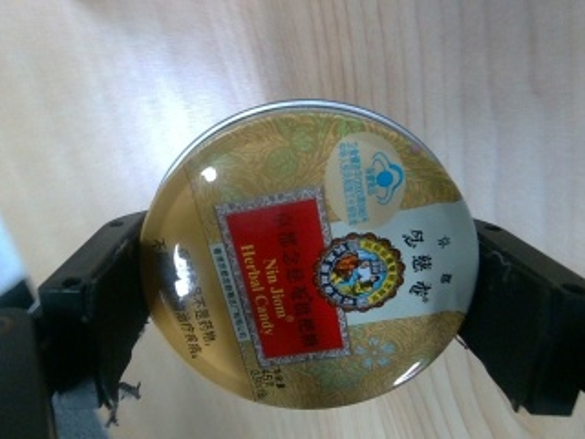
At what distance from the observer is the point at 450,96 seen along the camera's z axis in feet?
0.552

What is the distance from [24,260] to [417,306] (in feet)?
0.676

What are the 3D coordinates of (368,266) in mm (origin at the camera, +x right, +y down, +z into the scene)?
(15, 9, 79)

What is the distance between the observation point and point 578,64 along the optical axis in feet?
0.535

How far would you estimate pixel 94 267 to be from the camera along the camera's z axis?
2.69 inches

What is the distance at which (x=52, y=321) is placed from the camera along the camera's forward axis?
0.064 metres

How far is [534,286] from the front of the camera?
0.073 m

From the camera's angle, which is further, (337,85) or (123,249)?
(337,85)

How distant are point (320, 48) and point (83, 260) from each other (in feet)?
0.424

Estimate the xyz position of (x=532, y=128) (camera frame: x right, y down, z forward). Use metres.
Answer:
(0.098, -0.037, 0.172)

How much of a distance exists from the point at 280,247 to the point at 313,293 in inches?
0.47

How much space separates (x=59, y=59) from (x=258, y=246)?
0.150 meters

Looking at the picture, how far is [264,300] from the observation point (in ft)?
0.266

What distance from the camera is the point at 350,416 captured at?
23.2 centimetres

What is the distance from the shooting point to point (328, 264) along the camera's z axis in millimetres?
79

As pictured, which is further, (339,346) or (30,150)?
(30,150)

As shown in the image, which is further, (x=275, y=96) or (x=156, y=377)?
(x=156, y=377)

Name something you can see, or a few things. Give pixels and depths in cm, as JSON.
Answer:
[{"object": "tin", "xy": [309, 249], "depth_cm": 7.8}]
